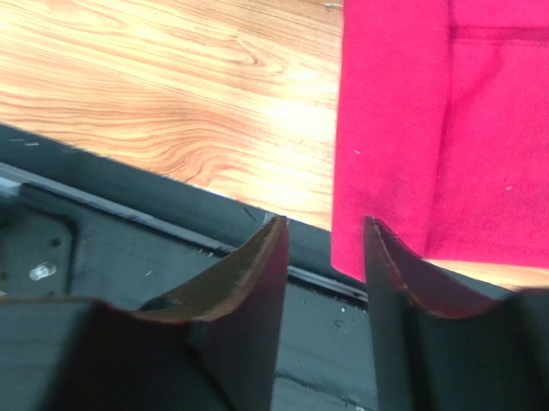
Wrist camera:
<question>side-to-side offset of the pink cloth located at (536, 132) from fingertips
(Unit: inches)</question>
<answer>My estimate is 4.1 inches to the right.</answer>
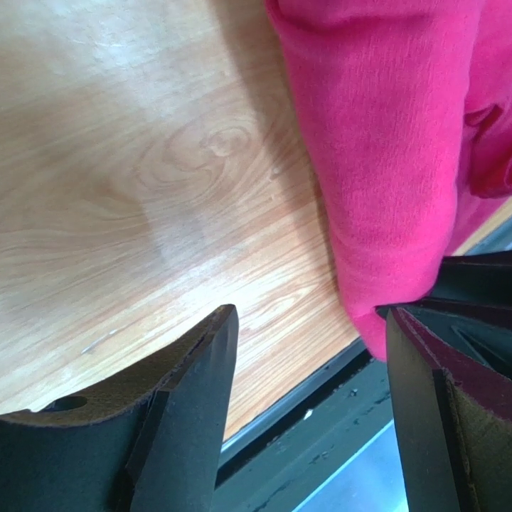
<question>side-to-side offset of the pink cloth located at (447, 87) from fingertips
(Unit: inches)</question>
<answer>My estimate is 1.6 inches to the right.</answer>
